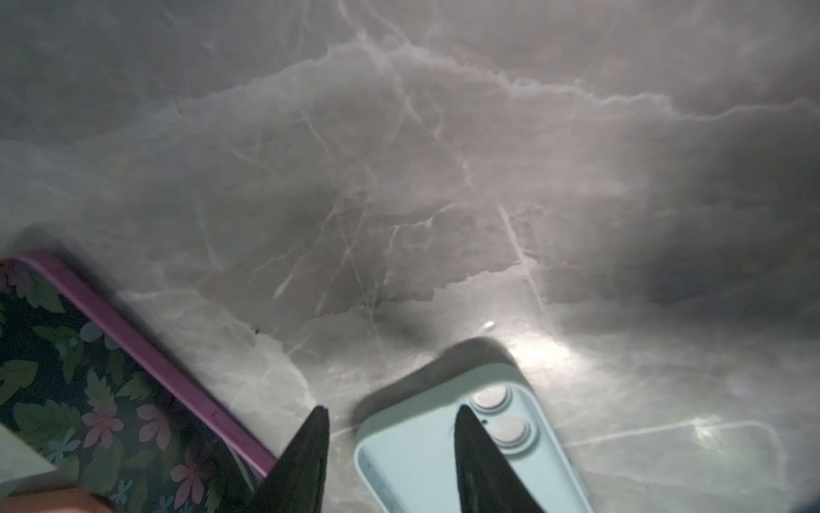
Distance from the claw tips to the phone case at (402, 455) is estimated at 4.2cm.
